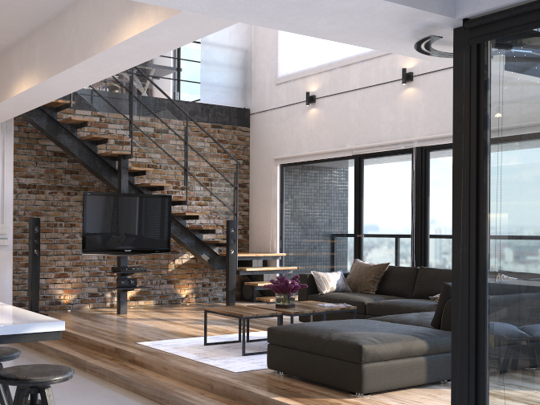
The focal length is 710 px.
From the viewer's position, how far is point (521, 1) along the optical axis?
125 inches

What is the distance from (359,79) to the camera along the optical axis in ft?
30.2

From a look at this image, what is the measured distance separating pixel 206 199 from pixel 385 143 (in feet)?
7.94

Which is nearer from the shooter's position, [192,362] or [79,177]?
[192,362]

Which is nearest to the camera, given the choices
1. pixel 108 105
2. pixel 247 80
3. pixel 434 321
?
pixel 434 321

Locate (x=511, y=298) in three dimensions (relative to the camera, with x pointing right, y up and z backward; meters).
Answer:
(1.10, -0.44, -3.31)

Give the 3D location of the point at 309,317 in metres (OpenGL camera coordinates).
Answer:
(0.44, -1.29, -7.95)

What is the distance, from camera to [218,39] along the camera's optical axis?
35.1 ft

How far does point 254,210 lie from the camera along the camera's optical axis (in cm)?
1092

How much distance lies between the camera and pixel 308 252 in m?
9.98

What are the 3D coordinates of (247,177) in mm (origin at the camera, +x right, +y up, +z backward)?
(-357, 376, -11011)

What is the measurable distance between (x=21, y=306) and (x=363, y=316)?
438cm

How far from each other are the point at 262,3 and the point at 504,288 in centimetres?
169

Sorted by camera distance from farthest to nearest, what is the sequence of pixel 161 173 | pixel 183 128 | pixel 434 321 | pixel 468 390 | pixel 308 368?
pixel 161 173 → pixel 183 128 → pixel 434 321 → pixel 308 368 → pixel 468 390

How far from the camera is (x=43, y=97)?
6185 mm

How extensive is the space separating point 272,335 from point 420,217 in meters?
3.68

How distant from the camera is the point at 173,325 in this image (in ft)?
25.8

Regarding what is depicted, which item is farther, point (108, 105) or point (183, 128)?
point (183, 128)

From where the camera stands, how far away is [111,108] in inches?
339

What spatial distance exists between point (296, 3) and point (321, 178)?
22.0 feet

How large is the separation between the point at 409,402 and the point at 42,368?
236 cm

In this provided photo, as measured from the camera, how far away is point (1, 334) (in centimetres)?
252

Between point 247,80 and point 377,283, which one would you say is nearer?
point 377,283
